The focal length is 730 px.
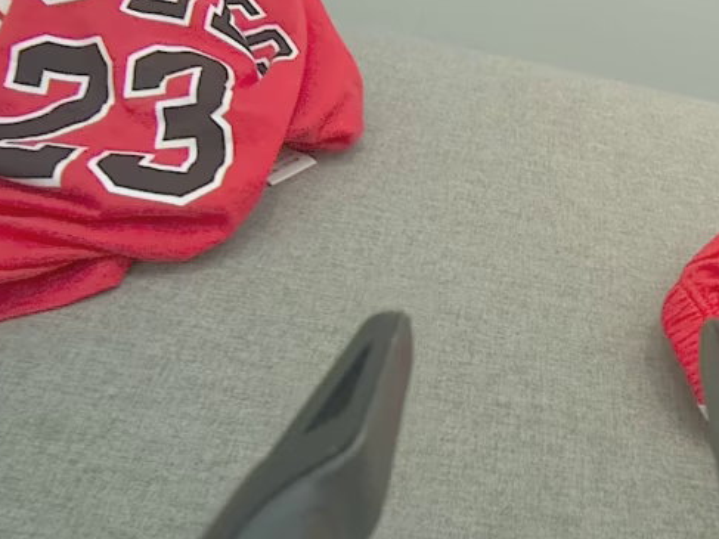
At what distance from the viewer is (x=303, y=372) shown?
244mm

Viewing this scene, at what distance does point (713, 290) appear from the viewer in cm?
23.4

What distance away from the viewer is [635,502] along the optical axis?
20.7cm

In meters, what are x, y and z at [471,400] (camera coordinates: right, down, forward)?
(0.037, 0.043, 0.235)

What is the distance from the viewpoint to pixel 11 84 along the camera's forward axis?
1.013ft

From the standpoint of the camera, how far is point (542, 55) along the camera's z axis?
796 mm

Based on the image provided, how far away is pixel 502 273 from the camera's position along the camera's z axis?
28.0 cm

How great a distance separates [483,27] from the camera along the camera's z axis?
0.797 metres

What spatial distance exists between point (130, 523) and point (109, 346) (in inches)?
2.52

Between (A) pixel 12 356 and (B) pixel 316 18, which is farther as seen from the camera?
(B) pixel 316 18

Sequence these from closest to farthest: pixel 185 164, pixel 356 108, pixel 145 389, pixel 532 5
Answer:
pixel 145 389 → pixel 185 164 → pixel 356 108 → pixel 532 5

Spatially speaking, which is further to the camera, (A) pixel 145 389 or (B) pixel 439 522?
(A) pixel 145 389

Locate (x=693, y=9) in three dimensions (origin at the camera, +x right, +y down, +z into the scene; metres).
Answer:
(0.353, -0.282, 0.720)

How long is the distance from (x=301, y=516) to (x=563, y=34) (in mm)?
791

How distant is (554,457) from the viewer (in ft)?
0.718

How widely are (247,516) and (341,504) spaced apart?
1.1cm

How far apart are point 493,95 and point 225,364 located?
235 millimetres

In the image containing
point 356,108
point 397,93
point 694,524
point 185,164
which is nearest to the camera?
point 694,524

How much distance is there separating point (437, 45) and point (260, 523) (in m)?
0.425

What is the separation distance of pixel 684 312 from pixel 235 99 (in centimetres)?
18.7

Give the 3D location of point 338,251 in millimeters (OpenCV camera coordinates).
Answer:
(-7, -7, 287)

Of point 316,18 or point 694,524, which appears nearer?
point 694,524

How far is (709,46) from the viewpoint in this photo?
73.8cm
